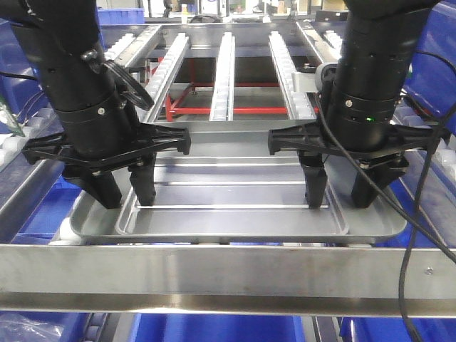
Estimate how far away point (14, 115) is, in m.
0.30
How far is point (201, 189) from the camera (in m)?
0.42
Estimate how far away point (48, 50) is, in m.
0.25
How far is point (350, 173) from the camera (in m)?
0.45
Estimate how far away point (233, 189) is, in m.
0.42
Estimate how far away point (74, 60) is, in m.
0.26
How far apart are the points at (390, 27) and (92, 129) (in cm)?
24.9
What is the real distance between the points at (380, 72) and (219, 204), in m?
0.21
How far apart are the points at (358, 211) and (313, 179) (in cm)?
7.1
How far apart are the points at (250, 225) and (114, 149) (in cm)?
15.7
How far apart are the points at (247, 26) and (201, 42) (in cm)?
15.9
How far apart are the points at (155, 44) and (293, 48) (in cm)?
45.3
